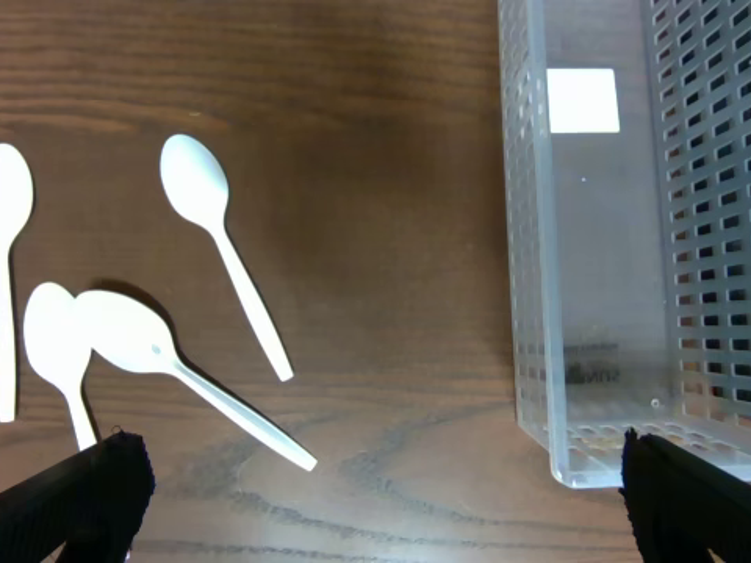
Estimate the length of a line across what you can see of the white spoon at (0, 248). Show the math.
Physical size ≈ 16.7 cm
Opposite edges: (0, 144), (0, 419)
Apparent size = 419 − 144 = 275 px
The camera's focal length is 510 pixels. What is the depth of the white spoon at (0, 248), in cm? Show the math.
Distance = focal length × physical size / apparent size = 510 × 16.7 / 275 = 31.0 cm
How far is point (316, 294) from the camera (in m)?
0.315
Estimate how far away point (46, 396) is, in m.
0.297
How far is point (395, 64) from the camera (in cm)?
33.4
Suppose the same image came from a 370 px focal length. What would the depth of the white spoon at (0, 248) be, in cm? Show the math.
Distance = focal length × physical size / apparent size = 370 × 16.7 / 275 = 22.5 cm
